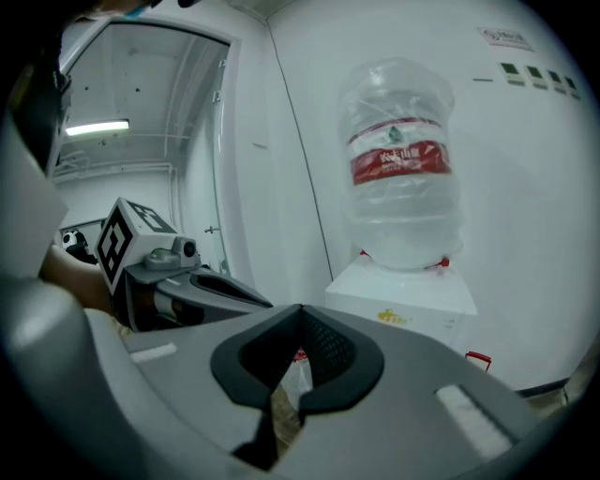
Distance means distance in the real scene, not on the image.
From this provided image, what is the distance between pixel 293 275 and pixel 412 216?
0.653 meters

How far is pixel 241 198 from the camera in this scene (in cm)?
61.1

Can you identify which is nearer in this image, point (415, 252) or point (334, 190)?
point (415, 252)

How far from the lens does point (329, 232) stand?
1.878 feet

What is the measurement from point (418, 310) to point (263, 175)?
773 millimetres

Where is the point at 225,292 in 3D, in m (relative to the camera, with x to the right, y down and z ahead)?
(-0.083, 0.060, 0.140)

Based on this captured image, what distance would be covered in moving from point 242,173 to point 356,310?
690 mm

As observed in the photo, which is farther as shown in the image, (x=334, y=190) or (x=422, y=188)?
(x=334, y=190)

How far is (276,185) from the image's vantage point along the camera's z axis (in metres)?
0.725

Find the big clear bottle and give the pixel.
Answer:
(402,169)

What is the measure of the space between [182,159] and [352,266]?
12.671ft

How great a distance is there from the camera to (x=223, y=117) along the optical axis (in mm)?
520

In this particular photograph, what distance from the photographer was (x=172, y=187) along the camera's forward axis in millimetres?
2769

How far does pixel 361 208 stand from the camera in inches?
10.39

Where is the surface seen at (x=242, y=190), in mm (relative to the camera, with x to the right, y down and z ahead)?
(-270, -219, 612)

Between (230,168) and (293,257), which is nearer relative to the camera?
(230,168)

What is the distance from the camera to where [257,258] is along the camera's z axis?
26.34 inches

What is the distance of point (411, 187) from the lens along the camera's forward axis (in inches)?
7.22
